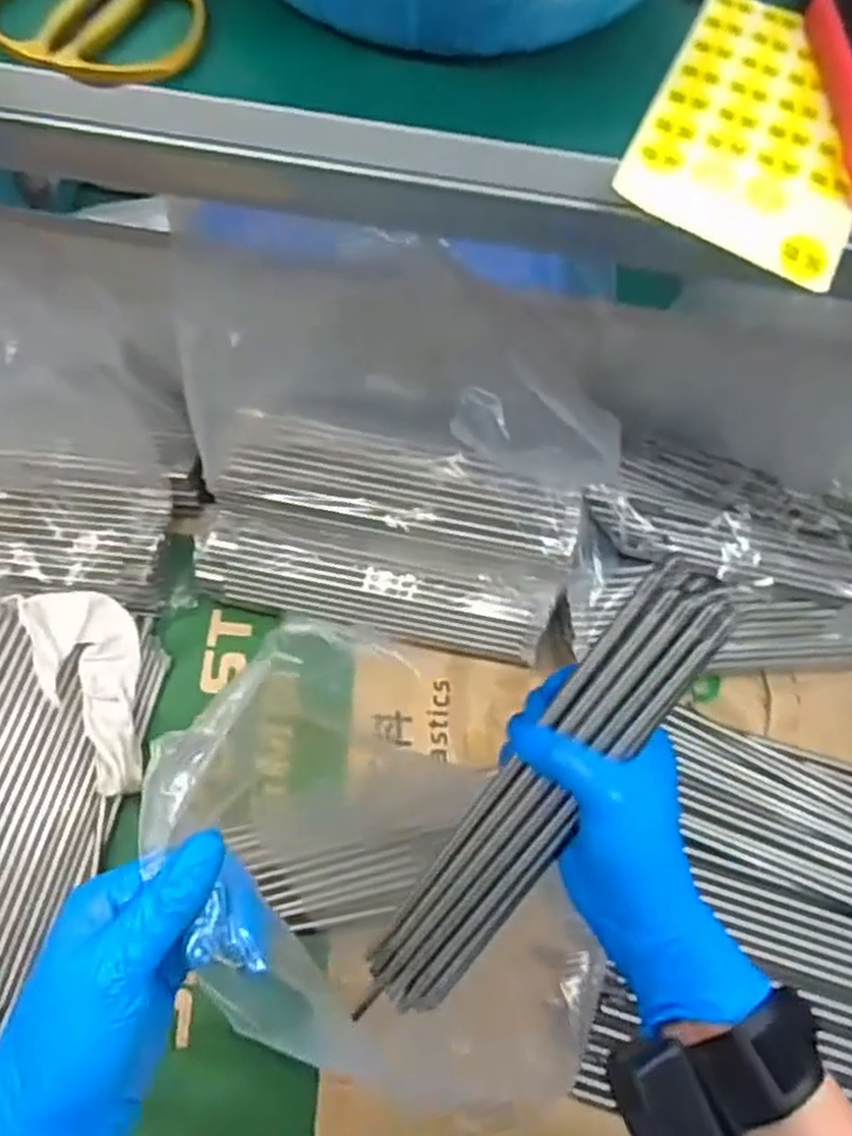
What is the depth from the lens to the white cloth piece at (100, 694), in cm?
61.4
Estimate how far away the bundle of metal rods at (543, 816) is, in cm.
40.3
